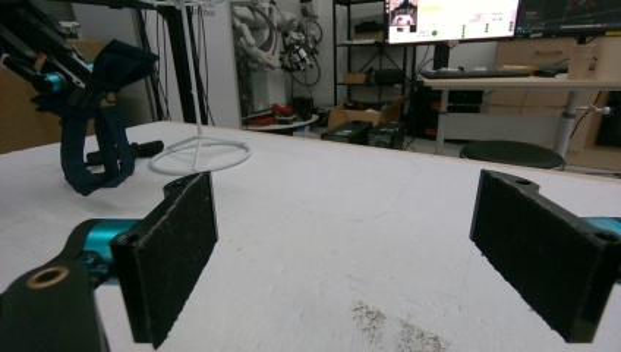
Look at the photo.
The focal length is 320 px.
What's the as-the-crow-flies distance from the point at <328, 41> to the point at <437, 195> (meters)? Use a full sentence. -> In the real scene, the point at <328, 41> and the point at <437, 195> are separated by 3.1 m, point to point.
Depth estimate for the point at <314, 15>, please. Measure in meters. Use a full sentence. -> The z-distance from the camera to the point at <314, 15> is 3.0 m.
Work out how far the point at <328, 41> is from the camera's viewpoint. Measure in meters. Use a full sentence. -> The distance from the camera to the point at <328, 41> is 3.1 m.
